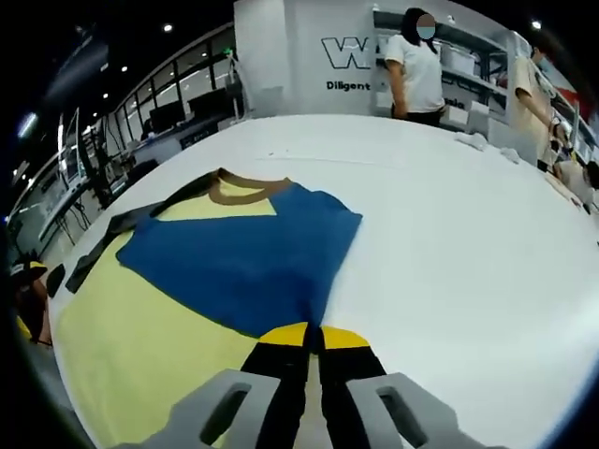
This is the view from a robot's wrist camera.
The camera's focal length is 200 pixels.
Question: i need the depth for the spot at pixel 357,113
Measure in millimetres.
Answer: 2061 millimetres

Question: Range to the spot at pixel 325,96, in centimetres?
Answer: 202.3 centimetres

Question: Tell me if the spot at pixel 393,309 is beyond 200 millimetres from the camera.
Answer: nope

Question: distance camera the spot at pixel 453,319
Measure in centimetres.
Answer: 11.2 centimetres

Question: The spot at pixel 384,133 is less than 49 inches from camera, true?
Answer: yep

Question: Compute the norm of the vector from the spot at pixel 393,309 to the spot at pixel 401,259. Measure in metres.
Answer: 0.051 metres

